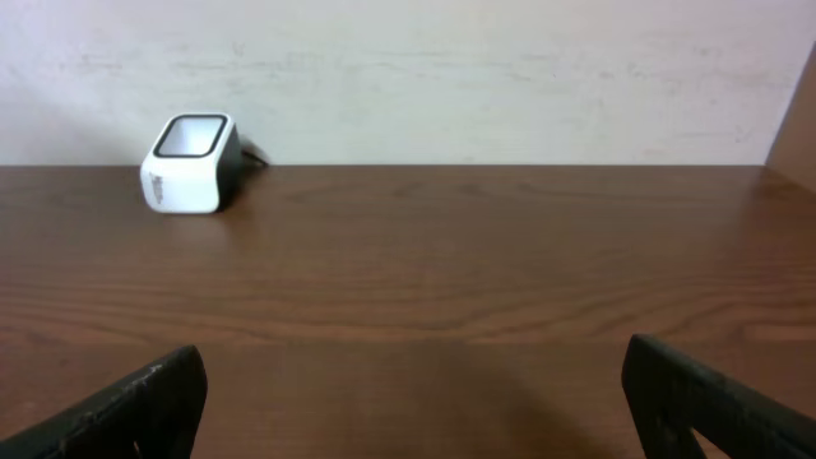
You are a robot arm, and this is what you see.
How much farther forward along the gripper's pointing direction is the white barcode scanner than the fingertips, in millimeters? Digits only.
374
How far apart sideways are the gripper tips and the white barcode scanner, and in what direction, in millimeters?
240 left
